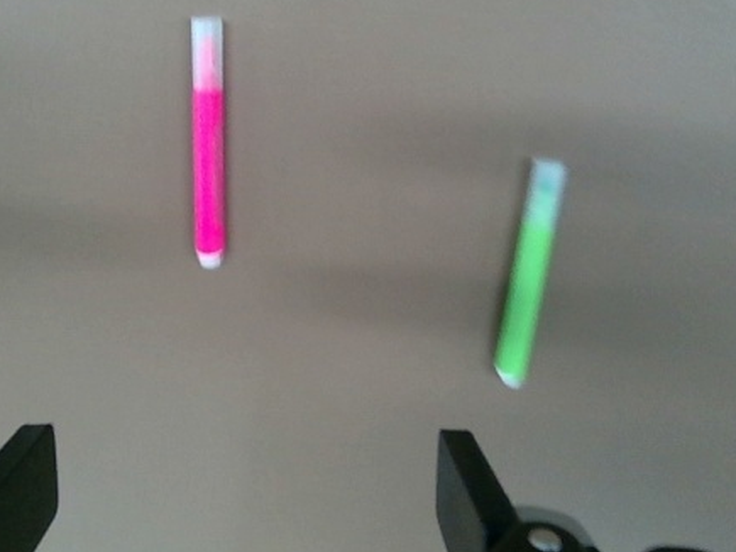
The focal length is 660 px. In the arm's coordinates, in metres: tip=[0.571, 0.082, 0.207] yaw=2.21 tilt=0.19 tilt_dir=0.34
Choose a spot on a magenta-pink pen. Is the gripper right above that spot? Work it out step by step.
Magenta-pink pen: at (208, 85)
Spot straight below the gripper: (294, 204)
Error right in the image ≈ -0.043 m
Error up in the image ≈ 0.066 m
Image right, in the arm's axes = (cos(yaw), sin(yaw)) = (cos(2.21), sin(2.21)) = (-0.597, 0.803)
Image up, in the arm's axes = (-sin(yaw), cos(yaw)) = (-0.803, -0.597)
Move = error right · image right + error up · image up = -0.043 · (-0.597, 0.803) + 0.066 · (-0.803, -0.597) = (-0.027, -0.074) m
Target = tip + move = (0.571, 0.082) + (-0.027, -0.074) = (0.544, 0.008) m
Length of the move = √((-0.027)² + (-0.074)²) = 0.079 m
Lined up (within 0.02 m)? 0.079 ≥ 0.02, so no
